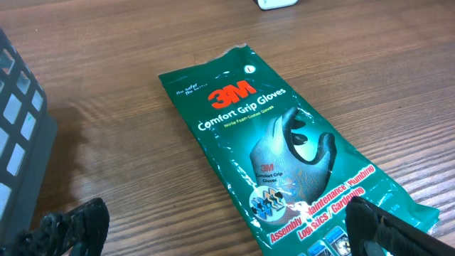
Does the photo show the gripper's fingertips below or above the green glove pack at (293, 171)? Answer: below
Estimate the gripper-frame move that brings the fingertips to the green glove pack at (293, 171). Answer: 61 mm to the right, 59 mm down, 105 mm forward
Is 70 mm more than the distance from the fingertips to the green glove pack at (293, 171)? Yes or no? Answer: no
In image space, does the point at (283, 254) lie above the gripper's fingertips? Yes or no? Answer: no
